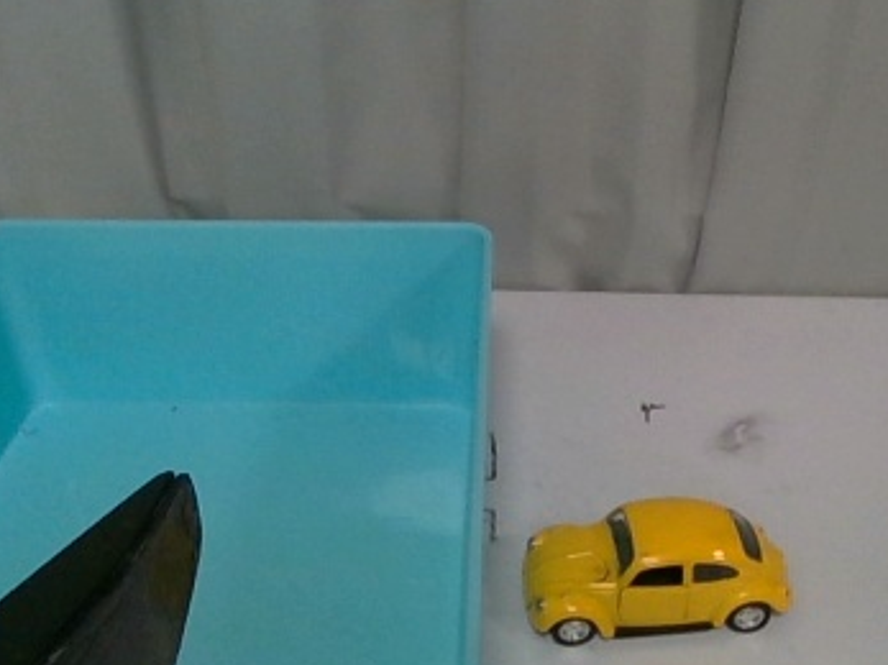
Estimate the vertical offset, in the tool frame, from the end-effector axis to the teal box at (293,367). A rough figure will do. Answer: down 0.22 metres
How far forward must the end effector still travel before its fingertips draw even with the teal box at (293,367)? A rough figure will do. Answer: about 0.33 metres
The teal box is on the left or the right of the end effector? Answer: left
